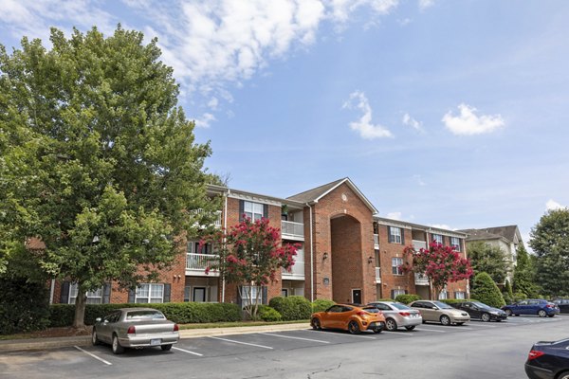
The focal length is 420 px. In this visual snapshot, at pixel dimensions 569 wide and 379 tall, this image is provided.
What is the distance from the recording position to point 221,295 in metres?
24.8

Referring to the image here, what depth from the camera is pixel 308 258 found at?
2998 centimetres

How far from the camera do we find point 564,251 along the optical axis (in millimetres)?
47219

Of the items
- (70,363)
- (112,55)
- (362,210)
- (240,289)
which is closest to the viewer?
(70,363)

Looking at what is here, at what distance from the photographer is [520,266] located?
5731cm

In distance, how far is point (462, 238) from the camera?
4494cm

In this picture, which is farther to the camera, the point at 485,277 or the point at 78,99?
the point at 485,277

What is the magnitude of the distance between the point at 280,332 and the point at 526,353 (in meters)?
9.99

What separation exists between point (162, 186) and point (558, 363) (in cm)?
1388

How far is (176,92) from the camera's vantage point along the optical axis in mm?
18375

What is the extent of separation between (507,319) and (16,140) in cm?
3141

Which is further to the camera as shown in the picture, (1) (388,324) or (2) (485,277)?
(2) (485,277)

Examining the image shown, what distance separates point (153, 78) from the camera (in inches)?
707

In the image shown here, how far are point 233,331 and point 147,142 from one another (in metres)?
9.10

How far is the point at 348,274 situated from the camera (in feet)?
109

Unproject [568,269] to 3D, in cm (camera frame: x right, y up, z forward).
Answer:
(3184, -898, 4709)

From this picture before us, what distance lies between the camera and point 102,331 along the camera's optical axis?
13594 millimetres

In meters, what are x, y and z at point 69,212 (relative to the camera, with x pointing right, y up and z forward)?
(-7.51, -0.81, 14.69)

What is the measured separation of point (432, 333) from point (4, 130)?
1968 cm

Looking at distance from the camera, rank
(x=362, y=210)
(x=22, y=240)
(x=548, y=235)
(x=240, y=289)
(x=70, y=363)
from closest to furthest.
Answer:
(x=70, y=363) < (x=22, y=240) < (x=240, y=289) < (x=362, y=210) < (x=548, y=235)

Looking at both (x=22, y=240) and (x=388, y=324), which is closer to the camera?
(x=22, y=240)

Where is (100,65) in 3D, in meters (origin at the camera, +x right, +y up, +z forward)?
(-7.04, 4.73, 16.05)

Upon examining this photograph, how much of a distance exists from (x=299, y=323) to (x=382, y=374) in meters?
13.5
